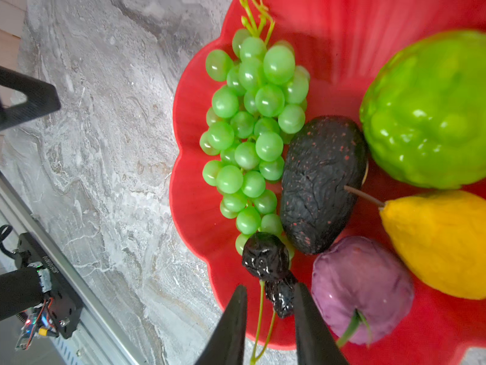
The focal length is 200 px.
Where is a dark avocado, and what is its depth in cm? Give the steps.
Position in the image: (326, 160)
Edges: (305, 253), (337, 115)
Apparent span = √((337 - 305)² + (253 - 115)²) = 142 px
Real span ≈ 8.6 cm
Distance from the camera = focal length · real span / apparent span = 200 · 8.6 / 142 = 12.1 cm
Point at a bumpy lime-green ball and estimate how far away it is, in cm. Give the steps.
Position in the image: (447, 109)
Edges: (424, 39), (478, 180)
Apparent span = √((478 - 424)² + (180 - 39)²) = 151 px
Real span ≈ 6.4 cm
Distance from the camera = focal length · real span / apparent span = 200 · 6.4 / 151 = 8.5 cm
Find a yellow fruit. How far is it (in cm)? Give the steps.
Position in the image: (460, 242)
Edges: (427, 284), (473, 194)
Apparent span = √((473 - 427)² + (284 - 194)²) = 101 px
Real span ≈ 4.8 cm
Distance from the camera = focal length · real span / apparent span = 200 · 4.8 / 101 = 9.5 cm
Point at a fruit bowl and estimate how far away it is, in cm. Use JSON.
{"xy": [344, 37], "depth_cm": 14.7}
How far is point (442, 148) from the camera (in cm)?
8.4
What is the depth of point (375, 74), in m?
0.152
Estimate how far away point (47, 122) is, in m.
0.346
